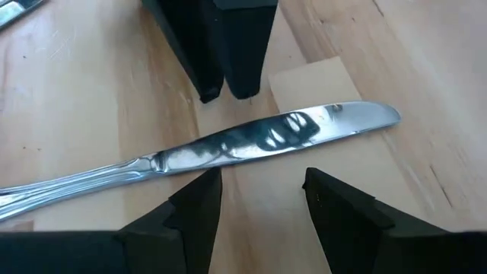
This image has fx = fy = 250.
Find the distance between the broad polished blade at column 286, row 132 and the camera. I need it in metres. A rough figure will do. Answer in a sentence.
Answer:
In this image, the depth of the broad polished blade at column 286, row 132 is roughly 0.12 m.
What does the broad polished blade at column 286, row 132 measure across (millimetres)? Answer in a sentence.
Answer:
Width-wise, the broad polished blade at column 286, row 132 comes in at 19 mm.
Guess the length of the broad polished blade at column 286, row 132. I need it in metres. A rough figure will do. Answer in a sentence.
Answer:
The longest side of the broad polished blade at column 286, row 132 is approximately 0.12 m.
